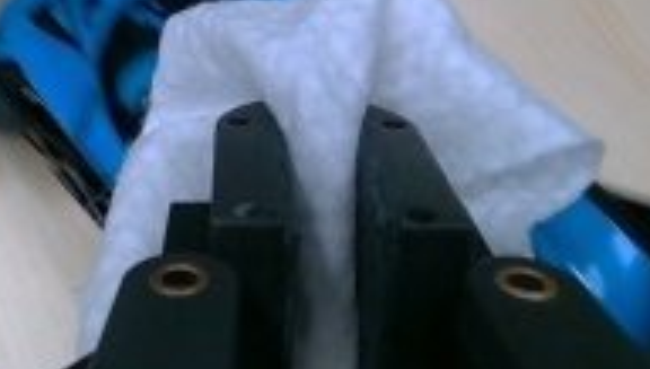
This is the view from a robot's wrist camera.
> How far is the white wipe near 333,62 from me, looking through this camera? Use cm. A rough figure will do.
9 centimetres.
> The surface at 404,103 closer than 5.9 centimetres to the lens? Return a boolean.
False
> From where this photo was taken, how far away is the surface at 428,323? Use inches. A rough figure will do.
3 inches.
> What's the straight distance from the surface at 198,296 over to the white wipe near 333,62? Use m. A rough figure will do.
0.03 metres.
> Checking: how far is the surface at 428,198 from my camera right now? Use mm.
76 millimetres.
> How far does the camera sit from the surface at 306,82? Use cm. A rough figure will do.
9 centimetres.
